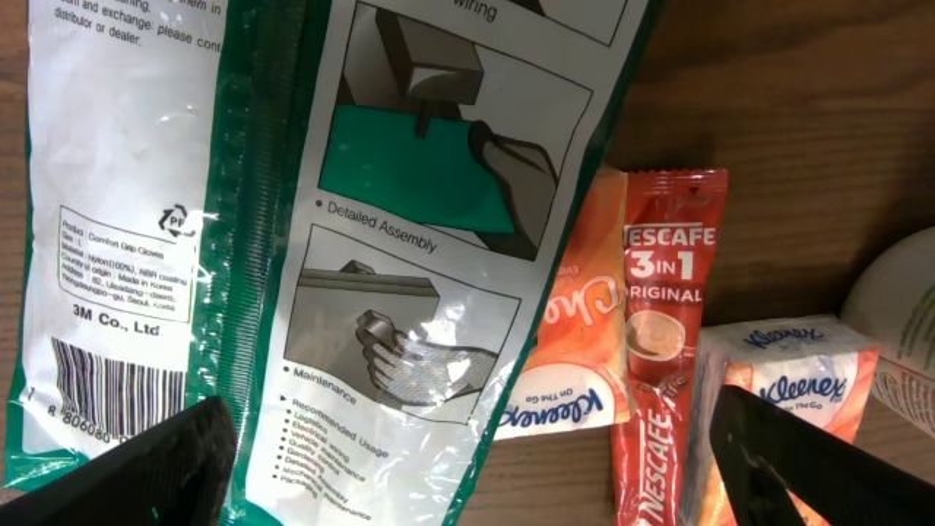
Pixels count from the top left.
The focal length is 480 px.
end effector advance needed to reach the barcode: 2.9 cm
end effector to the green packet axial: 2.9 cm
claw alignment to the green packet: 3.2 cm to the left / 4.9 cm up
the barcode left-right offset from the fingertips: 9.2 cm to the left
